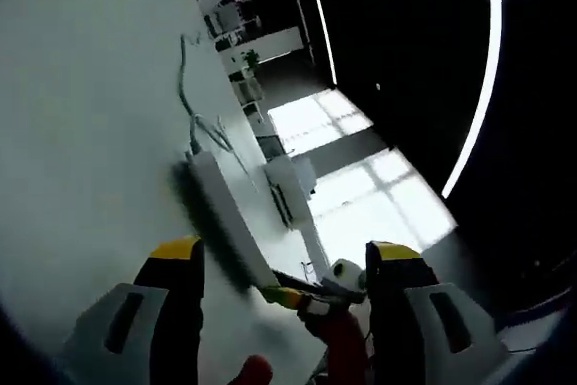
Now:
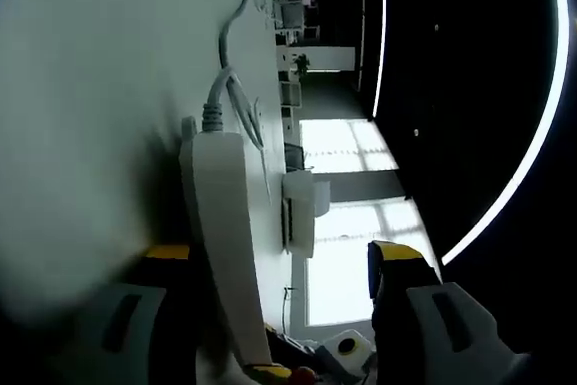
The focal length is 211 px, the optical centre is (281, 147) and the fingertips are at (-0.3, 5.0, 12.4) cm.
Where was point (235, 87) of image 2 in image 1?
[200, 119]
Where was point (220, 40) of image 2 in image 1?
[181, 95]
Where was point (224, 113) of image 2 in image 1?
[200, 140]
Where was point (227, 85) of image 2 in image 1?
[196, 122]
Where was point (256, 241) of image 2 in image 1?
[258, 236]
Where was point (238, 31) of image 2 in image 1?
[189, 77]
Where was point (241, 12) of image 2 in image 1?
[186, 64]
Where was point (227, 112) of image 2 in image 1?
[201, 137]
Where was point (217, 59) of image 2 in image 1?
[184, 109]
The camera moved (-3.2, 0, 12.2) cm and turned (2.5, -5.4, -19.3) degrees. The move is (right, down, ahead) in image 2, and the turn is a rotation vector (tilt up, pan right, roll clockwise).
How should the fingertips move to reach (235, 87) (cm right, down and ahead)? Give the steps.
In image 1: (200, 119)
Lens distortion: small
Without the rotation = (200, 119) rotated by (-2.5, 5.4, 19.3) degrees = (234, 108)
Shift in y = 108 − 87 = 21 px
Pixels from centre = 108 − 147 = -39 px
Depth = (focal length × move down − pixels from centre × move ahead) / shift = (211 × 0 − (-39) × 12.2) / 21 = (0 − (-475.8)) / 21 = 475.8 / 21 = 22.7 cm
Right of the camera ≈ -5.2 cm
Down from the camera ≈ -6.7 cm
Offset = (right, down, depth) − fingertips = (-5.2, -6.7, 22.7) − (-0.3, 5.0, 12.4) = (-4.9, -11.7, 10.3) cm
If I closed now, would that point be between the fingertips? no
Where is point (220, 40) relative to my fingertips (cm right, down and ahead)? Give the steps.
In image 1: (181, 95)
Lens distortion: noticeable, but triangulation still works here
Without the rotation = (181, 95) rotated by (-2.5, 5.4, 19.3) degrees = (225, 81)
Shift in y = 81 − 40 = 41 px
Pixels from centre = 81 − 147 = -66 px
Depth = (focal length × move down − pixels from centre × move ahead) / shift = (211 × 0 − (-66) × 12.2) / 41 = (0 − (-805.2)) / 41 = 805.2 / 41 = 19.6 cm
Right of the camera ≈ -6.5 cm
Down from the camera ≈ -11.3 cm
Offset = (right, down, depth) − fingertips = (-6.5, -11.3, 19.6) − (-0.3, 5.0, 12.4) = (-6.2, -16.3, 7.2) cm
If I closed now, would that point be between the fingertips? no
